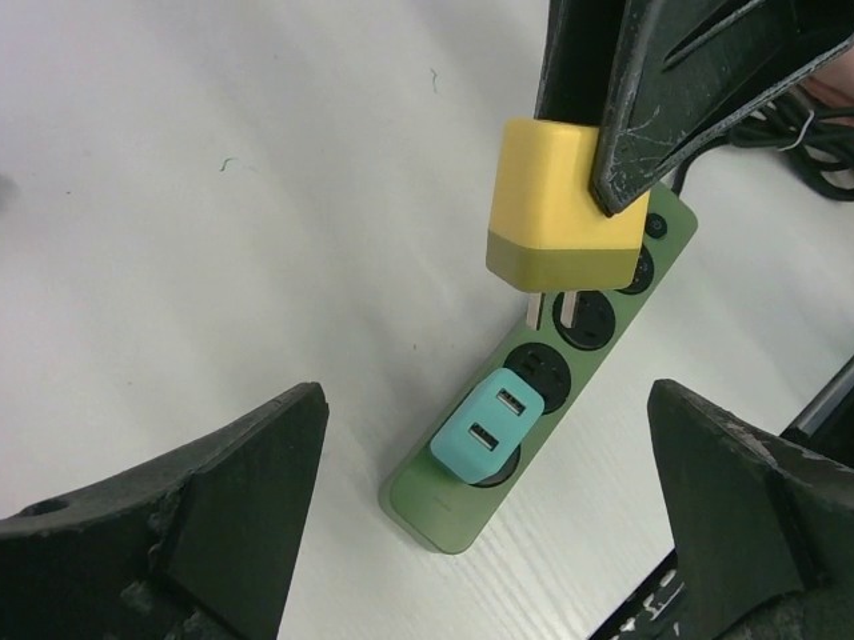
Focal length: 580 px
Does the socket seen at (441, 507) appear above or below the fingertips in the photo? below
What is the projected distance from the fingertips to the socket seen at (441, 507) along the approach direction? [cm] 1.8 cm
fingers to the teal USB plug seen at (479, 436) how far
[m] 0.079 m
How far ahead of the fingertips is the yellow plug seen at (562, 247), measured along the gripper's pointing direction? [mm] 32 mm
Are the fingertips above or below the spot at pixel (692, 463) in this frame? above
